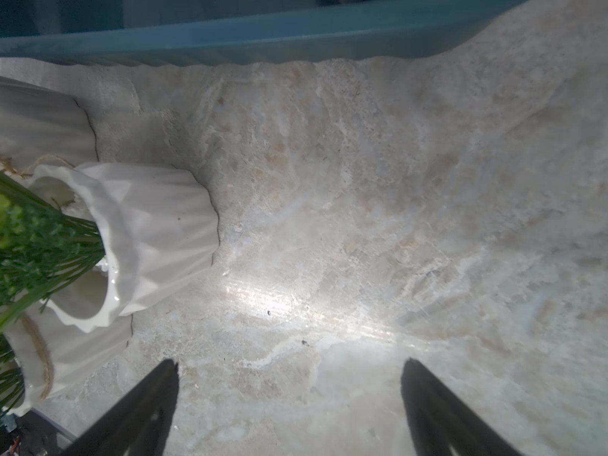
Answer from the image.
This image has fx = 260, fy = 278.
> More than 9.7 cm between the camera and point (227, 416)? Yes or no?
yes
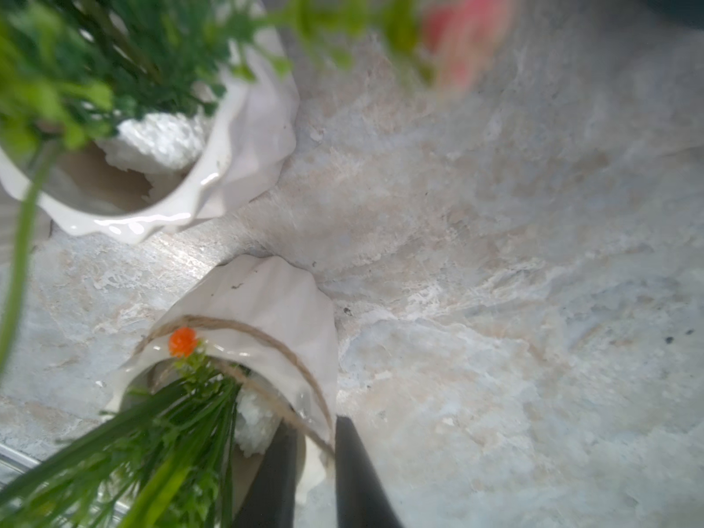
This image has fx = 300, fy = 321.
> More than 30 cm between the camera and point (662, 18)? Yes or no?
no
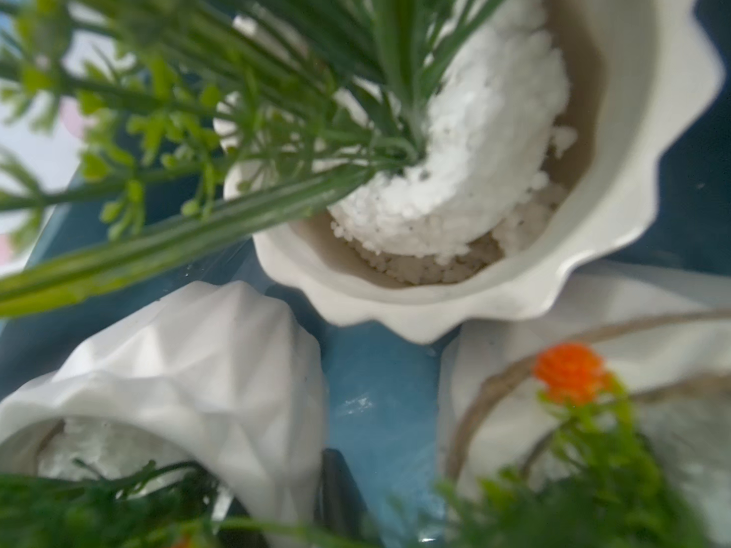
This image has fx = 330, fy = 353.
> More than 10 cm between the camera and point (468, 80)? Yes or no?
no
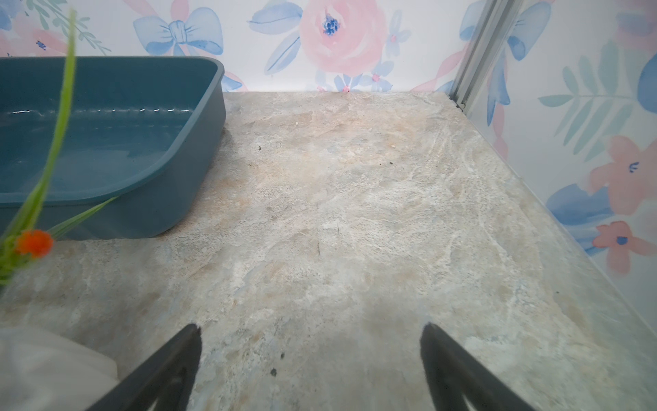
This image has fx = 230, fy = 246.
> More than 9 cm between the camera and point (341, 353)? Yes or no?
yes
